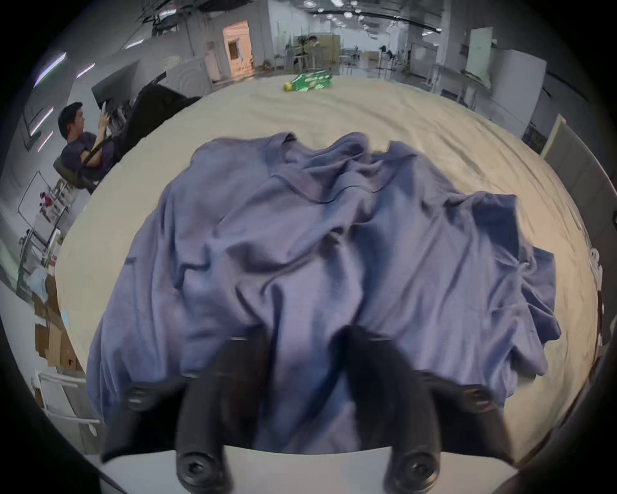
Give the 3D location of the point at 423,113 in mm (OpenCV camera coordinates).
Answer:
(275, -324, 304)

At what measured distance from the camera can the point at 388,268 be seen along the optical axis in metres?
0.132

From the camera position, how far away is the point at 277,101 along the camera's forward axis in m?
0.340

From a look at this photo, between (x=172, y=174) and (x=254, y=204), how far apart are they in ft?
0.572

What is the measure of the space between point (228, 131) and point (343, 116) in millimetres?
202

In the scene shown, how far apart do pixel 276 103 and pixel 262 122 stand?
131mm

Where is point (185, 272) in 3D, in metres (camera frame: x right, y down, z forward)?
(-0.109, 0.022, 0.138)

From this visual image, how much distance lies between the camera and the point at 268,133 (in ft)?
0.780

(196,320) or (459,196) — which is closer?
(196,320)

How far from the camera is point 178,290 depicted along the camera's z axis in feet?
0.451

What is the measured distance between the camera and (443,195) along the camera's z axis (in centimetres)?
16.8

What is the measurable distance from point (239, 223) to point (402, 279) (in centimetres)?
14.4

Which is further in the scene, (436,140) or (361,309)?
(436,140)

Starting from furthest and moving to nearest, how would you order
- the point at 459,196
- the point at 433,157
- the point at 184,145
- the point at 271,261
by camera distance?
1. the point at 184,145
2. the point at 433,157
3. the point at 459,196
4. the point at 271,261

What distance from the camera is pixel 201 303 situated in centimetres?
12.4

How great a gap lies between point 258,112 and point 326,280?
36.7 centimetres

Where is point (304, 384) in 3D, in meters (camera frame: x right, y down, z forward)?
(-0.003, 0.092, 0.101)

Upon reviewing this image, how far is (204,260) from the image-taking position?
5.58 inches

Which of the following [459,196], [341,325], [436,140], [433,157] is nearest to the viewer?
[341,325]

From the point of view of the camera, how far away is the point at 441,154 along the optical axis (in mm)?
201

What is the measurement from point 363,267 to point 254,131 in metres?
0.264

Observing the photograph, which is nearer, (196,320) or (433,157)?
(196,320)

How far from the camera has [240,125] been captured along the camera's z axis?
270 millimetres
